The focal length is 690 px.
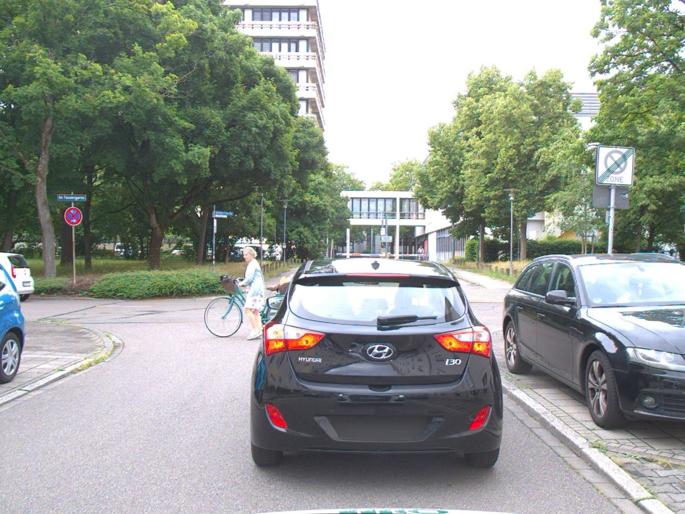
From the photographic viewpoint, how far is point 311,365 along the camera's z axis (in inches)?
171

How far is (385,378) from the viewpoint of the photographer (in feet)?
14.4

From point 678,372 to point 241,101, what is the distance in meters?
26.1

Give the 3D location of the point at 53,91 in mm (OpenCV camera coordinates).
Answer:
(-9145, -5013, 22064)

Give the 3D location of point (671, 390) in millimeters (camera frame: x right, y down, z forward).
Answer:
(2525, 979, 5258)

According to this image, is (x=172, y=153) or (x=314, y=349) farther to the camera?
(x=172, y=153)

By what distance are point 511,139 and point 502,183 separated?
2.80m

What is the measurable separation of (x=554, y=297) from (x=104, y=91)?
69.8ft

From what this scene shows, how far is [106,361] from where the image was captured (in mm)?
10434

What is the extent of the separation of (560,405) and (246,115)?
23.7 metres

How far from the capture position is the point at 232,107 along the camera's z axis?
28549mm

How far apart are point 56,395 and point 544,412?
5343mm

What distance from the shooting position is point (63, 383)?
875 cm

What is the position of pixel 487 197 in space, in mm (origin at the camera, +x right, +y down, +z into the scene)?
(9105, -3533, 43045)

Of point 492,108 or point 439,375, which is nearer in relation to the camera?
point 439,375

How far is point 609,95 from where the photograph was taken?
25.6m

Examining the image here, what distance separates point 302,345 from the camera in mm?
5007

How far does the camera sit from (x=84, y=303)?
21566mm

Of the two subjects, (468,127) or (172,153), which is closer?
(172,153)

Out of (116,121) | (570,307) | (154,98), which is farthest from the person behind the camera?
(116,121)

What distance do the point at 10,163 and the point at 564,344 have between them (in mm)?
22203

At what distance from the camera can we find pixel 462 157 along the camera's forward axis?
48.6 meters

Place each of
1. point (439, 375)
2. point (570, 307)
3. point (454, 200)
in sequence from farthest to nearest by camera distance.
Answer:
point (454, 200) > point (570, 307) > point (439, 375)
